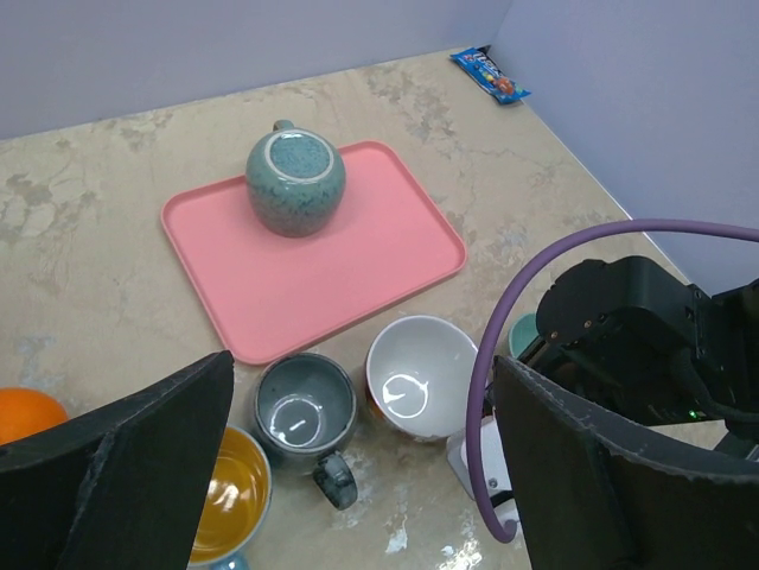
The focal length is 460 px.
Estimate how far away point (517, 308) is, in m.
0.565
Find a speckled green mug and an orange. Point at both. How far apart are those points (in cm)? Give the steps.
Speckled green mug: at (293, 171), depth ≈ 46.5 cm
Orange: at (30, 412), depth ≈ 32.8 cm
Difference across the image ≈ 26.2 cm
Depth difference = 46.5 - 32.8 = 13.7 cm
Distance = √(difference across the image² + depth difference²) = √(26.2² + 13.7²) = 29.6 cm
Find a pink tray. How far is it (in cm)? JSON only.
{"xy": [275, 293], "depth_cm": 48.9}
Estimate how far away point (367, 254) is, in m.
0.543
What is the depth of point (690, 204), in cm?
67.9
